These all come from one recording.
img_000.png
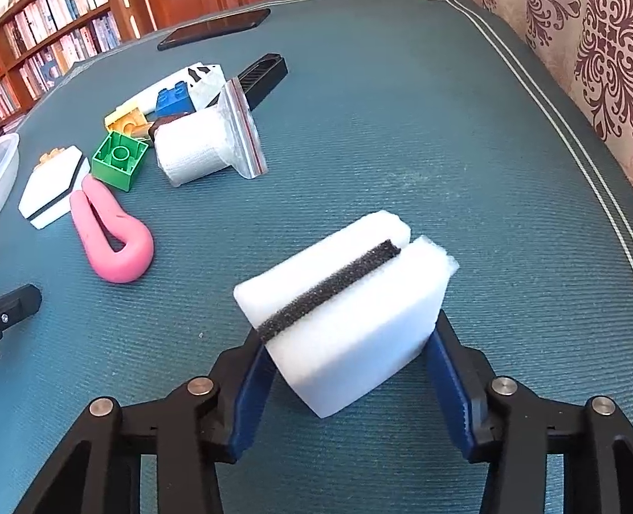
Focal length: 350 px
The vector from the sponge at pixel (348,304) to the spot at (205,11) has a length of 153.3 centimeters.
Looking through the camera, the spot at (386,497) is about 9.6 centimeters away.
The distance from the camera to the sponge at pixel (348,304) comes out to 8.0 centimeters.
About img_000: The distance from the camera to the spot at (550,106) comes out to 19.5 centimeters.
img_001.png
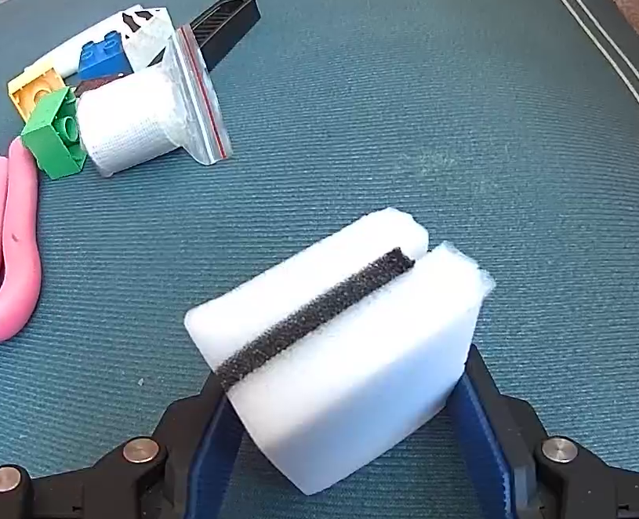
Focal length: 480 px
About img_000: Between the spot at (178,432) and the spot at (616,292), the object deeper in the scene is the spot at (616,292).
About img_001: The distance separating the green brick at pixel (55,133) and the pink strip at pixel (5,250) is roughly 5.9 centimeters.
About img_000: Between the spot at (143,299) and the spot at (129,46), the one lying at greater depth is the spot at (129,46).
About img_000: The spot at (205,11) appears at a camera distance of 112.9 centimeters.
